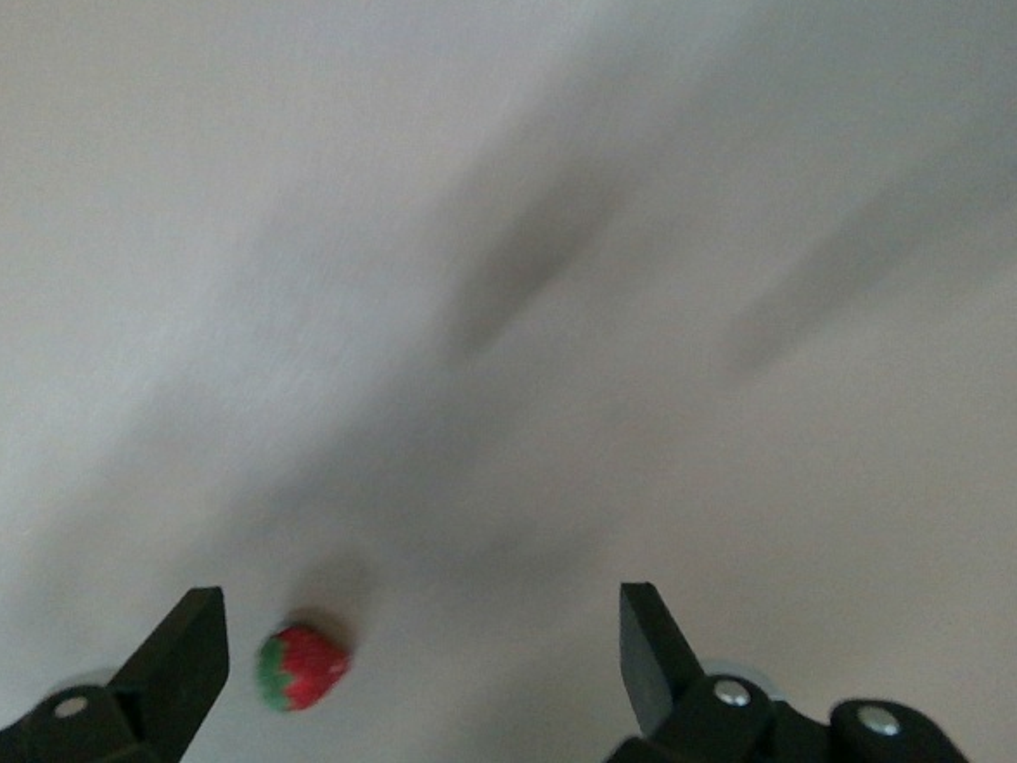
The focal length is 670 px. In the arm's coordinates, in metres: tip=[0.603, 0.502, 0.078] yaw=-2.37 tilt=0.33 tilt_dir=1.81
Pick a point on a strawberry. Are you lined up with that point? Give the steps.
Strawberry: at (300, 666)
Where the gripper would land: (471, 440)
Offset right in the picture: about -0.064 m
Offset up in the picture: about -0.095 m
Picture right, in the arm's axes = (cos(yaw), sin(yaw)) = (cos(-2.37), sin(-2.37)) = (-0.717, -0.697)
Picture up, in the arm's axes = (-sin(yaw), cos(yaw)) = (0.697, -0.717)
Move = offset right * picture right + offset up * picture up = -0.064 * (-0.717, -0.697) + (-0.095) * (0.697, -0.717) = (-0.020, 0.113) m
Target = tip + move = (0.603, 0.502) + (-0.020, 0.113) = (0.583, 0.615) m
Length of the move = sqrt((-0.020)^2 + 0.113^2) = 0.115 m
Lined up (within 0.02 m)? 0.115 >= 0.02, so no
